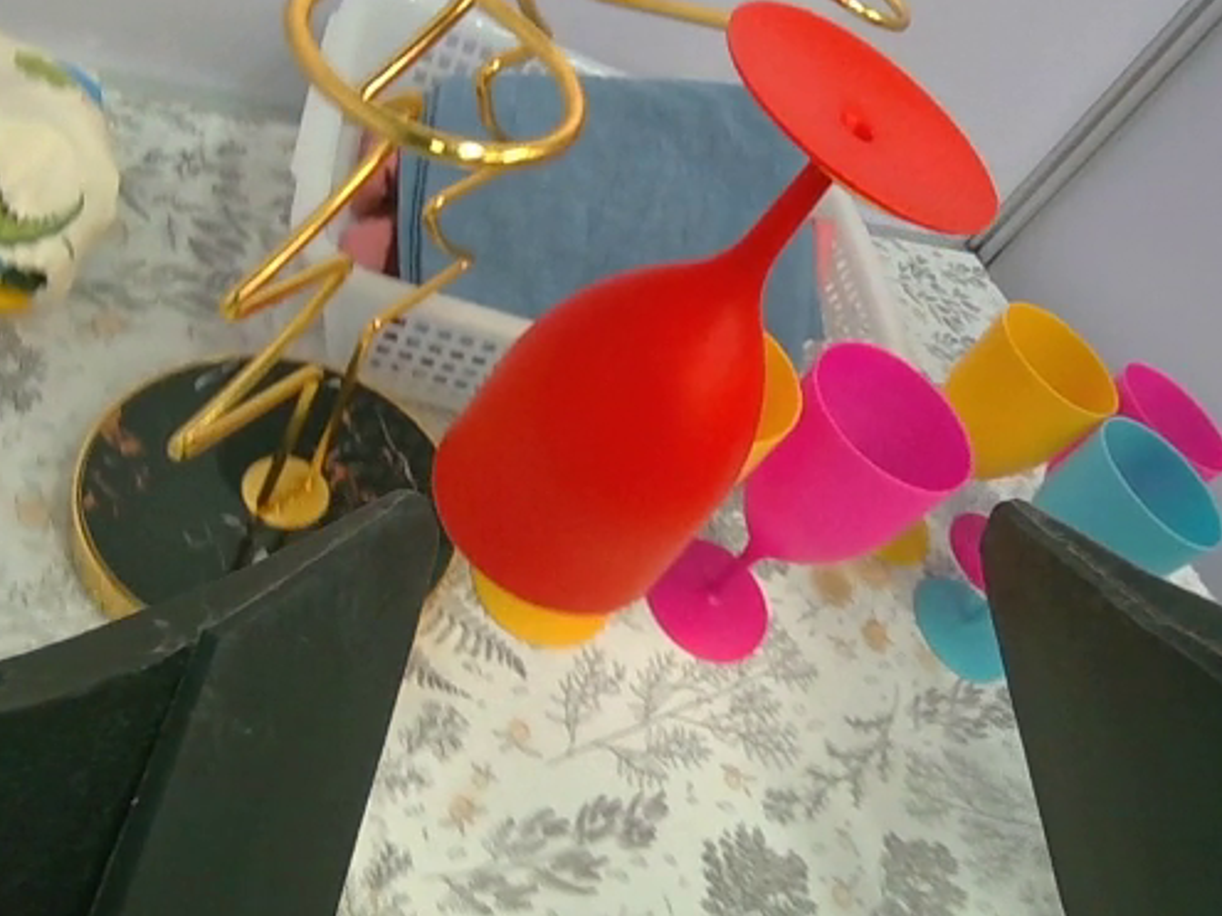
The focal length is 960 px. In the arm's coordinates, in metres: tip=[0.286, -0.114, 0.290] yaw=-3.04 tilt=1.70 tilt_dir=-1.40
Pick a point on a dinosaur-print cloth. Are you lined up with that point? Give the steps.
Dinosaur-print cloth: pixel (18, 161)
Going straight down, the gripper lands: below the image
Gap right in the image ≈ -0.211 m
Gap up in the image ≈ 0.263 m
Image right, in the arm's axes = (cos(yaw), sin(yaw)) = (cos(-3.04), sin(-3.04)) = (-0.995, -0.101)
Image up, in the arm's axes = (-sin(yaw), cos(yaw)) = (0.101, -0.995)
Move = gap right × image right + gap up × image up = -0.211 × (-0.995, -0.101) + 0.263 × (0.101, -0.995) = (0.237, -0.240) m
Target = tip + move = (0.286, -0.114) + (0.237, -0.240) = (0.523, -0.354) m
Distance to move = √(0.237² + (-0.240)²) = 0.337 m
Lined up (within 0.02 m)? 0.337 ≥ 0.02, so no
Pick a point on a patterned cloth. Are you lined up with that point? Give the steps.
Patterned cloth: pixel (633, 808)
Going straight down, the gripper lands: below the image
Gap right in the image ≈ 0.120 m
Gap up in the image ≈ 0.092 m
Image right, in the arm's axes = (cos(yaw), sin(yaw)) = (cos(-3.04), sin(-3.04)) = (-0.995, -0.101)
Image up, in the arm's axes = (-sin(yaw), cos(yaw)) = (0.101, -0.995)
Move = gap right × image right + gap up × image up = 0.120 × (-0.995, -0.101) + 0.092 × (0.101, -0.995) = (-0.110, -0.104) m
Target = tip + move = (0.286, -0.114) + (-0.110, -0.104) = (0.176, -0.218) m
Distance to move = √((-0.110)² + (-0.104)²) = 0.151 m
Lined up (within 0.02 m)? 0.151 ≥ 0.02, so no
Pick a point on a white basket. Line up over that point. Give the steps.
White basket: pixel (430, 359)
Going straight down, the gripper lands: below the image
Gap right in the image ≈ -0.027 m
Gap up in the image ≈ 0.246 m
Image right, in the arm's axes = (cos(yaw), sin(yaw)) = (cos(-3.04), sin(-3.04)) = (-0.995, -0.101)
Image up, in the arm's axes = (-sin(yaw), cos(yaw)) = (0.101, -0.995)
Move = gap right × image right + gap up × image up = -0.027 × (-0.995, -0.101) + 0.246 × (0.101, -0.995) = (0.052, -0.242) m
Target = tip + move = (0.286, -0.114) + (0.052, -0.242) = (0.338, -0.356) m
Distance to move = √(0.052² + (-0.242)²) = 0.248 m
Already lined up (within 0.02 m)? 0.248 ≥ 0.02, so no
